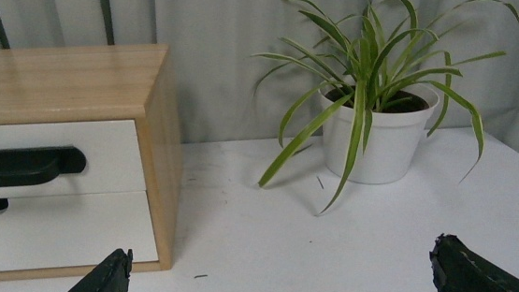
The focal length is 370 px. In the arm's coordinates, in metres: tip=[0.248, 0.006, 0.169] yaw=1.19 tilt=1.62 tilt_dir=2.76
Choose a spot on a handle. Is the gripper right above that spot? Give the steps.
Handle: pixel (6, 167)
Going straight down, the gripper lands: below the picture
Error right in the picture ≈ -0.225 m
Error up in the picture ≈ 0.226 m
Picture right, in the arm's axes = (cos(yaw), sin(yaw)) = (cos(1.19), sin(1.19)) = (0.372, 0.928)
Picture up, in the arm's axes = (-sin(yaw), cos(yaw)) = (-0.928, 0.372)
Move = error right · picture right + error up · picture up = -0.225 · (0.372, 0.928) + 0.226 · (-0.928, 0.372) = (-0.293, -0.125) m
Target = tip + move = (0.248, 0.006) + (-0.293, -0.125) = (-0.045, -0.119) m
Distance to move = √((-0.293)² + (-0.125)²) = 0.319 m
Lined up (within 0.02 m)? 0.319 ≥ 0.02, so no
